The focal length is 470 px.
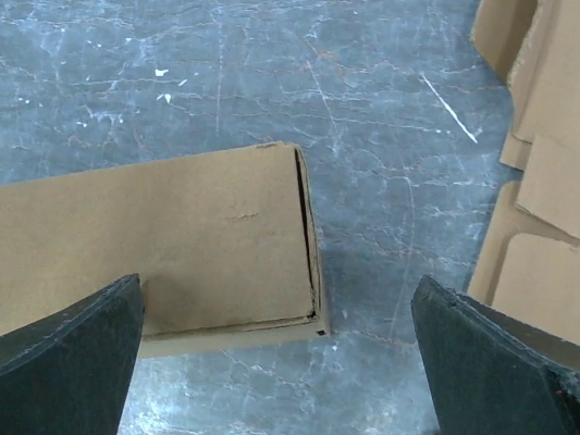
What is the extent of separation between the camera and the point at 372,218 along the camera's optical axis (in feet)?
1.110

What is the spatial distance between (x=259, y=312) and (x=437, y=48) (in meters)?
0.305

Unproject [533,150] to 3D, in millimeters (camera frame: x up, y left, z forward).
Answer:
(44, -161, 313)

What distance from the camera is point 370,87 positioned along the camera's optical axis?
1.203 ft

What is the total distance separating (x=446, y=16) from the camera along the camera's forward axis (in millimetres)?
377

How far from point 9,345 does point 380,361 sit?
26.2 cm

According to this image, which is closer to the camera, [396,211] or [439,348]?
[439,348]

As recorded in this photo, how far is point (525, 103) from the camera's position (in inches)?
13.40

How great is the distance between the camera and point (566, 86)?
343 millimetres

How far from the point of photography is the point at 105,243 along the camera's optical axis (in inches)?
6.11

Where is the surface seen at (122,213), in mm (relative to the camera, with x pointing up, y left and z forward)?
(1, 57, 158)

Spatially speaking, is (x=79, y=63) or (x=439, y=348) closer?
(x=439, y=348)

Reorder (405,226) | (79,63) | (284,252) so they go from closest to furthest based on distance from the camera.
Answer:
(284,252), (405,226), (79,63)

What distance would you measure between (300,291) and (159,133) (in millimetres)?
271

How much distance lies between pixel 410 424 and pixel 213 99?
27.8cm

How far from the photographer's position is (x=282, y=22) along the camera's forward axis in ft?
1.282

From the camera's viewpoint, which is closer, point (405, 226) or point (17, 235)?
point (17, 235)

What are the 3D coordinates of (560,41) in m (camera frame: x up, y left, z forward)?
(0.130, -0.200, 0.351)

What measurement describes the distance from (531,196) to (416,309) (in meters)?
0.202

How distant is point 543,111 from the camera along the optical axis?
339 mm

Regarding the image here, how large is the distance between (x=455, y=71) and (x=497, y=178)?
3.58 inches

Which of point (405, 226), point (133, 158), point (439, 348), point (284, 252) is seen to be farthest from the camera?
point (133, 158)

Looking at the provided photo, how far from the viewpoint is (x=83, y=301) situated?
11.6cm
